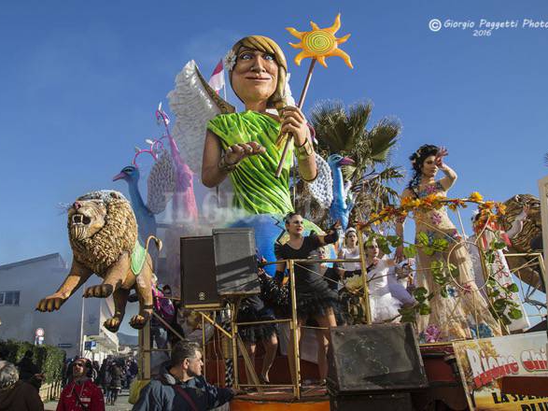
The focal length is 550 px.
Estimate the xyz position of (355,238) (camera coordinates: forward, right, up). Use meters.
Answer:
(7.04, 1.04, -0.43)

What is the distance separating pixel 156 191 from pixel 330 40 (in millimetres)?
4348

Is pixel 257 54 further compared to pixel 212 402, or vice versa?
pixel 257 54

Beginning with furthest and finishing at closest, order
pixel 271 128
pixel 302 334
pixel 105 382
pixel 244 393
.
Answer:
pixel 105 382 → pixel 271 128 → pixel 302 334 → pixel 244 393

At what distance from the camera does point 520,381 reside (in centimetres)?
266

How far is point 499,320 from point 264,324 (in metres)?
2.25

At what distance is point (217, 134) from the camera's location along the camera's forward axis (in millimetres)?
7163

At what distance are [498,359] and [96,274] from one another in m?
4.75

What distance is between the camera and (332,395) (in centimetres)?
366

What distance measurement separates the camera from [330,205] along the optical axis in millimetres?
8807

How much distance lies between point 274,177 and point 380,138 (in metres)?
7.14

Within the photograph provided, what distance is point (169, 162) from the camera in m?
9.09

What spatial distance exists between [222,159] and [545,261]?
4.84 metres

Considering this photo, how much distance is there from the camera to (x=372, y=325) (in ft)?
12.7

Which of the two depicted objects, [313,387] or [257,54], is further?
[257,54]

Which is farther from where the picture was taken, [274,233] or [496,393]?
[274,233]

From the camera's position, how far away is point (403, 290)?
6.74m

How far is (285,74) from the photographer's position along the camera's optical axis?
25.0ft

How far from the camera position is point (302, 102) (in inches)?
249

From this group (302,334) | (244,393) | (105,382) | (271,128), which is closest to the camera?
(244,393)

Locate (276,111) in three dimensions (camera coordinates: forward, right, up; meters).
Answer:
(7.72, 0.04, 1.33)

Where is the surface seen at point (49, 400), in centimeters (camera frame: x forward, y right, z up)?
(1723, -714, -620)

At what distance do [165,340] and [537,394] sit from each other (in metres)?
5.58
